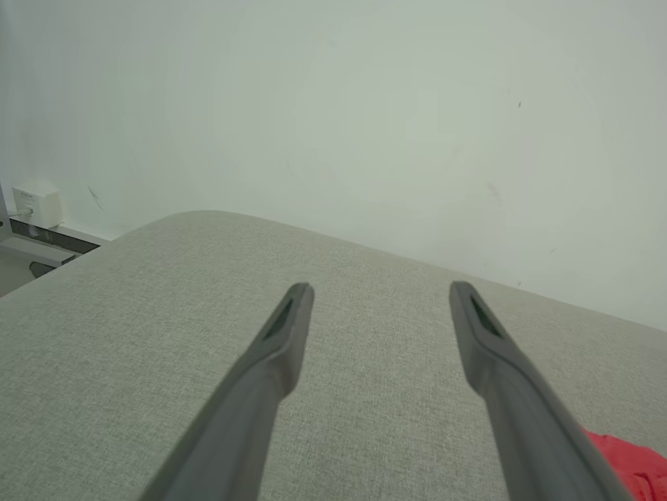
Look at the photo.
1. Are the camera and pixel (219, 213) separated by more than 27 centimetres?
yep
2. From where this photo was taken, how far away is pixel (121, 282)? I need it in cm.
about 32.8 centimetres
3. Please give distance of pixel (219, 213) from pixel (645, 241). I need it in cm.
about 81.0 centimetres
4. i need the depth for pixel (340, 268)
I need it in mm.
about 405 millimetres
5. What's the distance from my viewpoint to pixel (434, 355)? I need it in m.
about 0.290 metres
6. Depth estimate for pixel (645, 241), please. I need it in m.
about 0.629 metres
